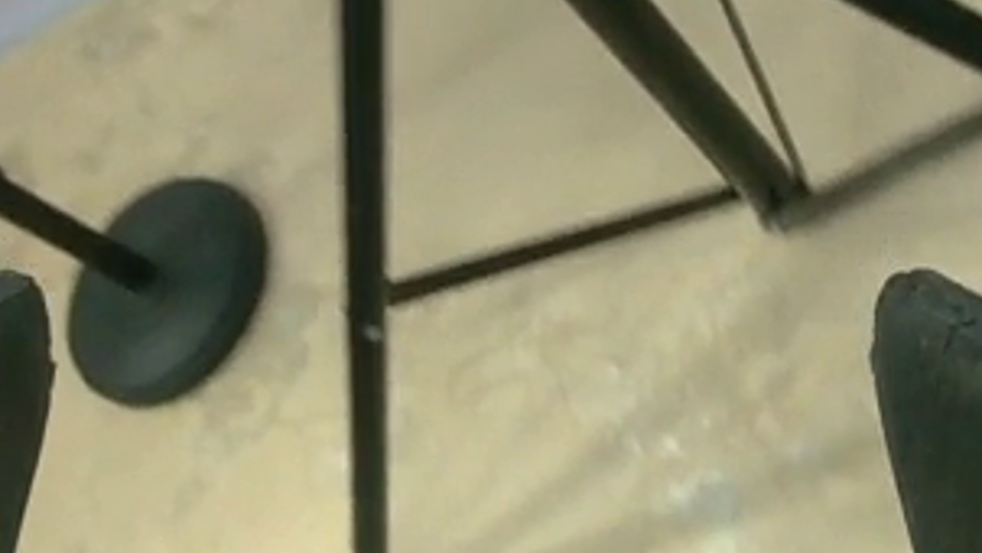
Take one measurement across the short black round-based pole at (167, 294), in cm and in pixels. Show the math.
Physical size ≈ 10.7 cm
Edges: (110, 397), (228, 187)
Size in the image = sqrt((228 - 110)^2 + (397 - 187)^2) = 241 px
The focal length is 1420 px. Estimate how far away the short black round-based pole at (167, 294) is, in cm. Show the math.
Distance = focal length * physical size / size in the image = 1420 * 10.7 / 241 = 63.0 cm
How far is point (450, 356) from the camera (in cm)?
56.1
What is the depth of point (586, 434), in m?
0.51
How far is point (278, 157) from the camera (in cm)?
66.6
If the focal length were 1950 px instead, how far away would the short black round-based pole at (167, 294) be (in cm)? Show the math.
Distance = focal length * physical size / size in the image = 1950 * 10.7 / 241 = 86.6 cm
